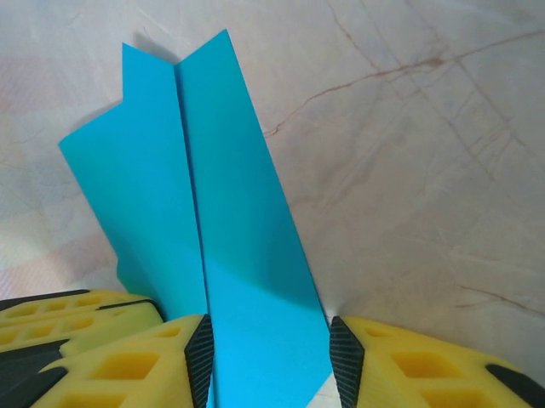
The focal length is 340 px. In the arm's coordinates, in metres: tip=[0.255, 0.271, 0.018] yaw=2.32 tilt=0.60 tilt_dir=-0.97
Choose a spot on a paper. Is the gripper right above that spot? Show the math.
Paper: at (231, 239)
Spot straight below the gripper: (290, 313)
Error right in the image ≈ -0.021 m
Error up in the image ≈ 0.020 m
Image right, in the arm's axes = (cos(yaw), sin(yaw)) = (cos(2.32), sin(2.32)) = (-0.681, 0.732)
Image up, in the arm's axes = (-sin(yaw), cos(yaw)) = (-0.732, -0.681)
Move = error right · image right + error up · image up = -0.021 · (-0.681, 0.732) + 0.020 · (-0.732, -0.681) = (0.000, -0.029) m
Goal = tip + move = (0.255, 0.271) + (0.000, -0.029) = (0.255, 0.242) m
Distance to move = √(0.000² + (-0.029)²) = 0.029 m
Lined up (within 0.02 m)? 0.029 ≥ 0.02, so no
